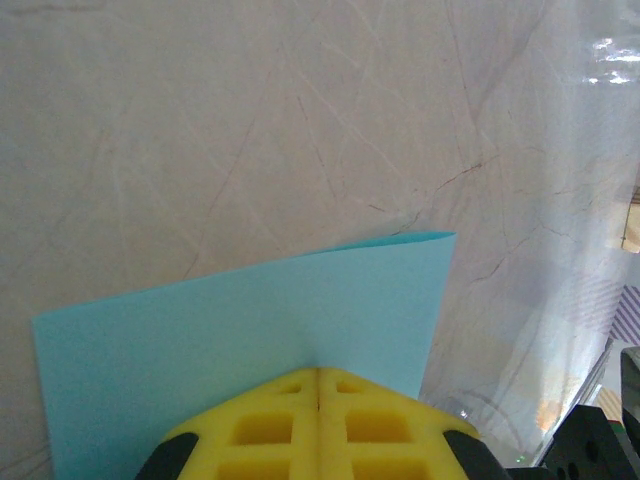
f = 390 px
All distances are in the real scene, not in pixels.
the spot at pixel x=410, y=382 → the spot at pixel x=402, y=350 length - 18 mm.
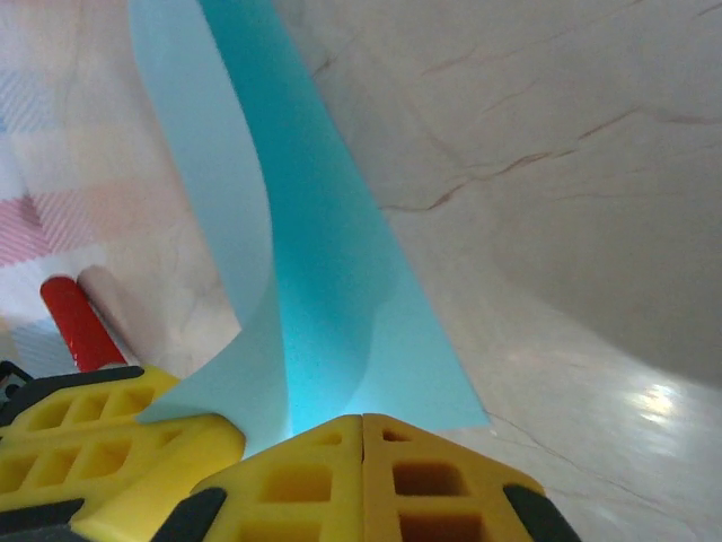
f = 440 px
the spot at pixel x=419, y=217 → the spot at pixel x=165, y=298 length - 237 mm.
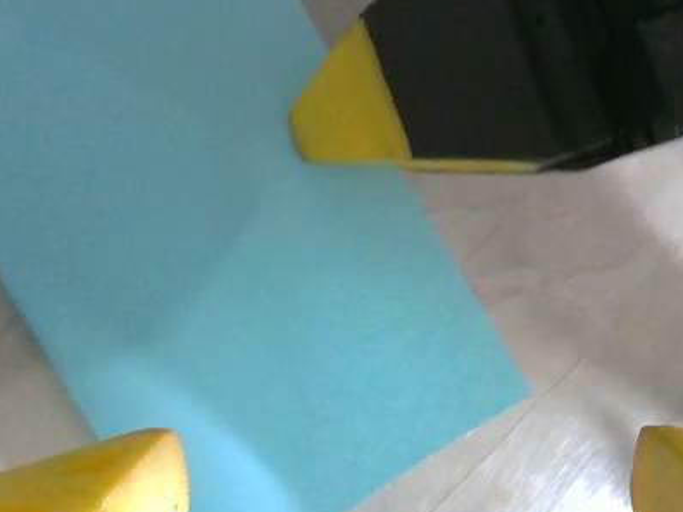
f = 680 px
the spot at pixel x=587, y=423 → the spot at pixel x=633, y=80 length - 169 mm.
